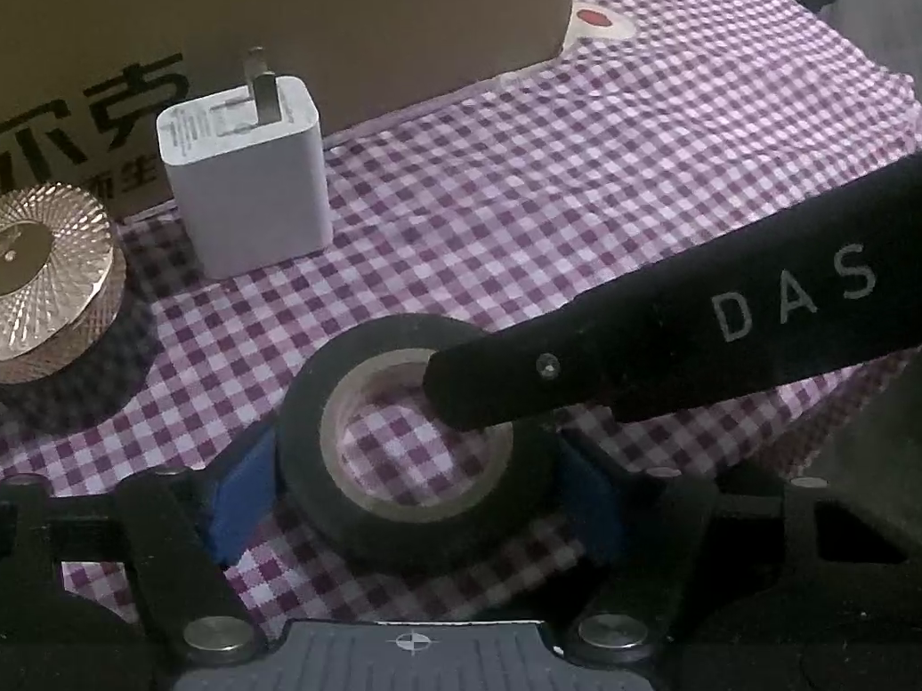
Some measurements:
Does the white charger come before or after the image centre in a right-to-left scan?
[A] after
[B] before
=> [A]
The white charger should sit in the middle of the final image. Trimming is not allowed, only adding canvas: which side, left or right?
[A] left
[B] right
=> [A]
